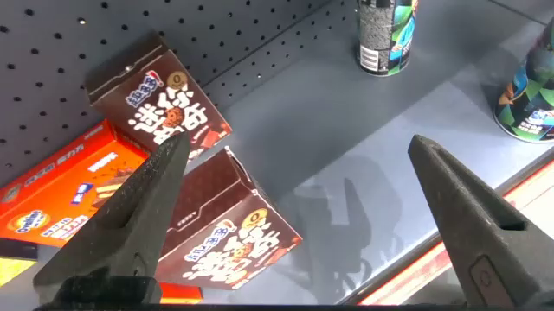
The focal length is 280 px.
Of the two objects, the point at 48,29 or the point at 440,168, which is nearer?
the point at 440,168

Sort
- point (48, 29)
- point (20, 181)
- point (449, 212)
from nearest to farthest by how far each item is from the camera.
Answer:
point (449, 212) < point (48, 29) < point (20, 181)

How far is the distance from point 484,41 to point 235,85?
321 mm

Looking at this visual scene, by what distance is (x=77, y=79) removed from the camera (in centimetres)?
29.1

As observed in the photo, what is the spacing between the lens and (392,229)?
0.287 metres

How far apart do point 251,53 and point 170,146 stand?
0.303 meters

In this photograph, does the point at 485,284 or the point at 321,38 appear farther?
the point at 321,38

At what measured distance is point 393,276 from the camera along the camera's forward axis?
26.7 cm

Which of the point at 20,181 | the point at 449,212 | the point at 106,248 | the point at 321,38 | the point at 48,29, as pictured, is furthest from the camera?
the point at 321,38

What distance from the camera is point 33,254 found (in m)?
0.386

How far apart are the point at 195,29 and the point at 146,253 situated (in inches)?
11.72

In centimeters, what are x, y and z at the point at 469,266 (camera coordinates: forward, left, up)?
(8.5, -5.7, -3.2)

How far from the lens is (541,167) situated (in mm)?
274

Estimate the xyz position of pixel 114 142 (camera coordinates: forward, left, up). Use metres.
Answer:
(0.310, 0.180, 0.020)

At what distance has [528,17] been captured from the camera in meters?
0.353

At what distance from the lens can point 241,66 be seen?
1.254ft

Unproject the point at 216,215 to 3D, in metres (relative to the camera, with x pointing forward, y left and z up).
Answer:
(0.174, 0.038, -0.034)

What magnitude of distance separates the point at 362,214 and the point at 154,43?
276 mm

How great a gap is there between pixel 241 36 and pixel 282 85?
9.0cm

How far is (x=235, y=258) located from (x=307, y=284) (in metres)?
0.094

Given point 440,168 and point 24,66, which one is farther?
point 24,66

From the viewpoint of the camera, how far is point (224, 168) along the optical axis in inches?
7.40

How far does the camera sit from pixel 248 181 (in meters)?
0.181
